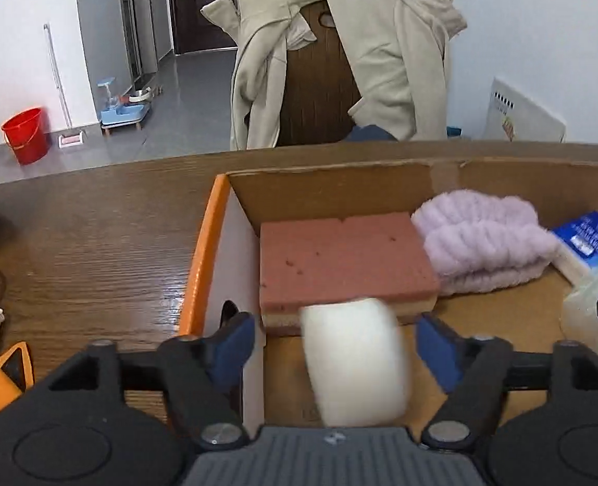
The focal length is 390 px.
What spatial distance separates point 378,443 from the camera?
2.15 inches

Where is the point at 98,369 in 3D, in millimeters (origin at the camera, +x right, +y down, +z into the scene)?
(-49, 31, 83)

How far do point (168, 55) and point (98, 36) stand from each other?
74.63 inches

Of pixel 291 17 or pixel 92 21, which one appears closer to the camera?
pixel 291 17

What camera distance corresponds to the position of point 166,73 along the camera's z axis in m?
3.359

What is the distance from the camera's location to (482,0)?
1.126m

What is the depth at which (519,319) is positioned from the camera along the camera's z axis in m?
0.215

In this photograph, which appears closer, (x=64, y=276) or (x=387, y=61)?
(x=64, y=276)

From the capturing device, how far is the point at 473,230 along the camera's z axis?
21.7cm

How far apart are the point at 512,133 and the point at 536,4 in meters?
0.444

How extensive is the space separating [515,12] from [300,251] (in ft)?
4.095

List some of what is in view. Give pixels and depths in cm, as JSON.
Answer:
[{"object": "wooden table", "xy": [92, 231], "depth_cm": 30.8}, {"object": "white round sponge", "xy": [357, 364], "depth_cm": 14.6}, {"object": "folded lilac towel", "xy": [481, 243], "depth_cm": 21.4}, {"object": "pink sponge block", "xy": [344, 265], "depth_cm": 21.9}, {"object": "cardboard box", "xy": [443, 181], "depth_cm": 24.2}]

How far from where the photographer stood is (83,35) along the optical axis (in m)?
1.899

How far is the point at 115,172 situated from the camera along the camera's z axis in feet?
1.262

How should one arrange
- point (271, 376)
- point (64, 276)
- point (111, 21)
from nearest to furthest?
1. point (271, 376)
2. point (64, 276)
3. point (111, 21)

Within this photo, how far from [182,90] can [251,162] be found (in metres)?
2.905

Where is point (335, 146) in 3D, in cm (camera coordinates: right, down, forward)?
(3.8, -10.2, 40.4)

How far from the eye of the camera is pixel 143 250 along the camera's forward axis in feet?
0.940
